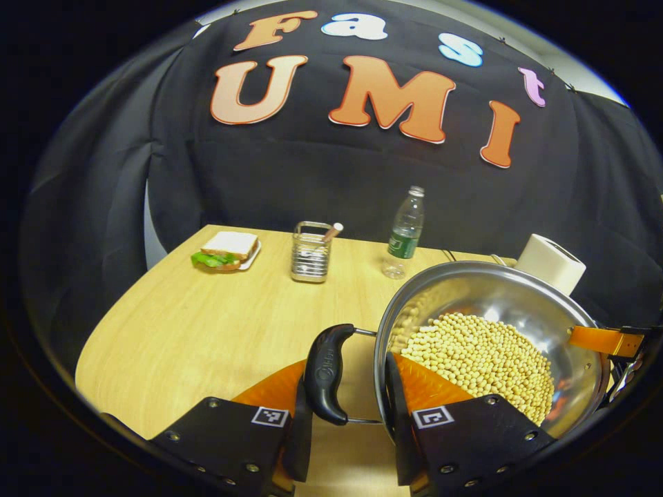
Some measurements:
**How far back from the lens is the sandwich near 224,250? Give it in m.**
0.429 m.

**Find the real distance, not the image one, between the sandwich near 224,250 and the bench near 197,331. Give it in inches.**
8.2 in.

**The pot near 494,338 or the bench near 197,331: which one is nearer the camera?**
The pot.

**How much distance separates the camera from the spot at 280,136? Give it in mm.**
594 mm.

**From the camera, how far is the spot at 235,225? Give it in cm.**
78.2 cm.

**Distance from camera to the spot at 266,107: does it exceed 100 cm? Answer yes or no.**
No.

